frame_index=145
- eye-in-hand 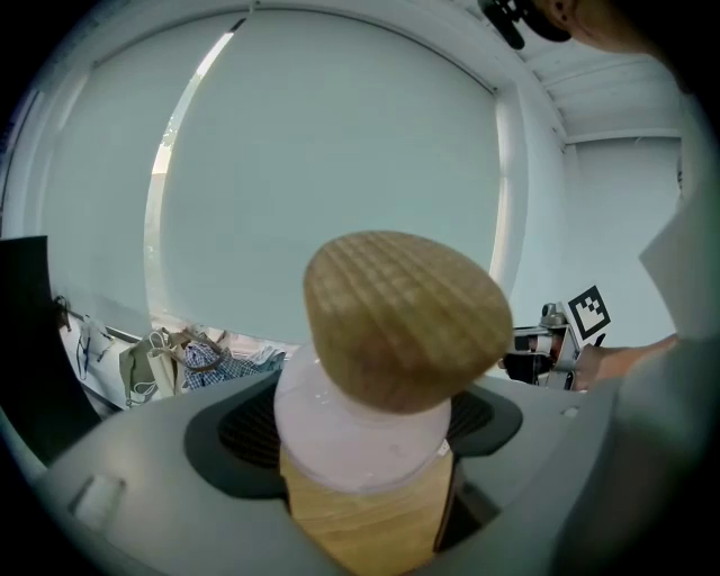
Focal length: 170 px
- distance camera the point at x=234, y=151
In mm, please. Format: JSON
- {"estimate_mm": 472}
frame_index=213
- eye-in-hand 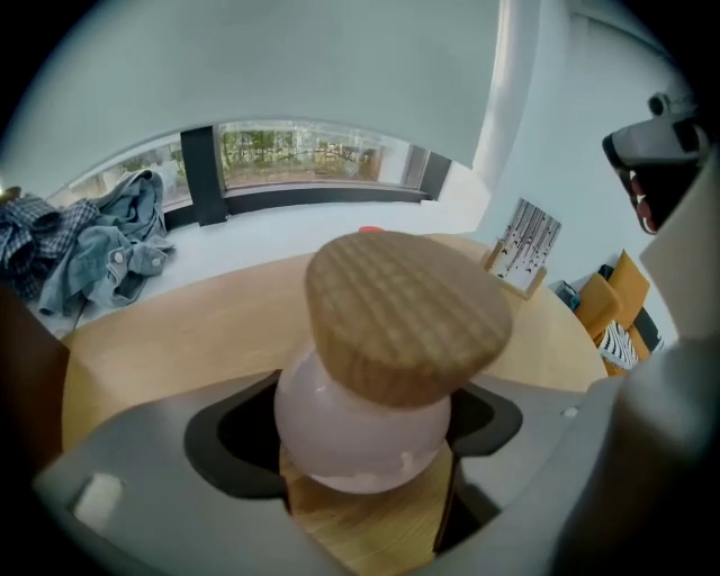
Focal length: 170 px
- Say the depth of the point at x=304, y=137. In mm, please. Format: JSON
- {"estimate_mm": 481}
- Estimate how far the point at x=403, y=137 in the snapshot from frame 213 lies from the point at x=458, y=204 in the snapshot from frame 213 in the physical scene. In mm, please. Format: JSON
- {"estimate_mm": 475}
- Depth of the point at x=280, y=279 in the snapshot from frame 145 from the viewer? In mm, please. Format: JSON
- {"estimate_mm": 649}
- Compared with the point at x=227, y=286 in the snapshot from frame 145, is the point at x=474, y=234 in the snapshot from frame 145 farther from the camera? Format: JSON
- {"estimate": true}
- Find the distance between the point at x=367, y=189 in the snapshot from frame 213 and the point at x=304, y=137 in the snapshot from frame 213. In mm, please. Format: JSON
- {"estimate_mm": 307}
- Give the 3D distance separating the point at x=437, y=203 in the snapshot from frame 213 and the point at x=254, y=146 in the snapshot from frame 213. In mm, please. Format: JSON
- {"estimate_mm": 830}
